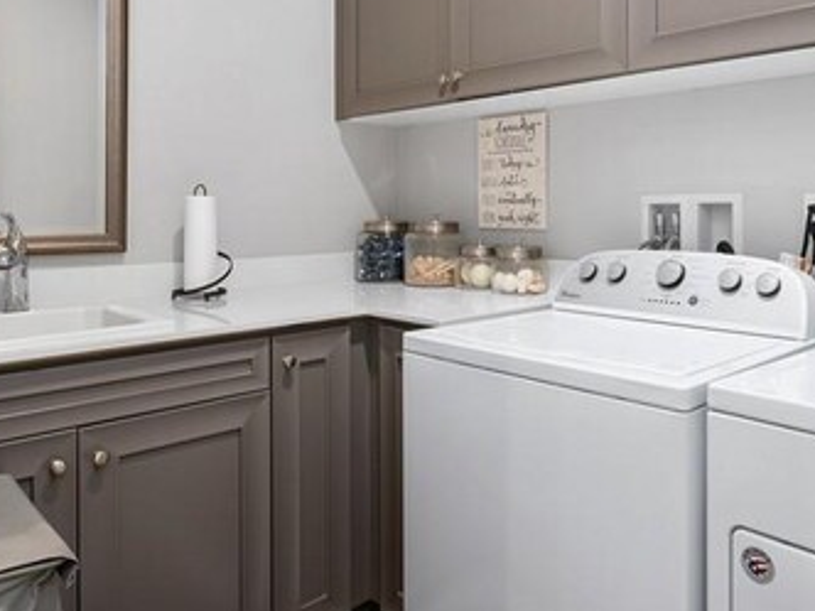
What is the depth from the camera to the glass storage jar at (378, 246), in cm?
246.1
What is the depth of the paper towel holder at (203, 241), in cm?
204.9
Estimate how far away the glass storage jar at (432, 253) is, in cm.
235.7
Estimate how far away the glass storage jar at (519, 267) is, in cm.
214.2
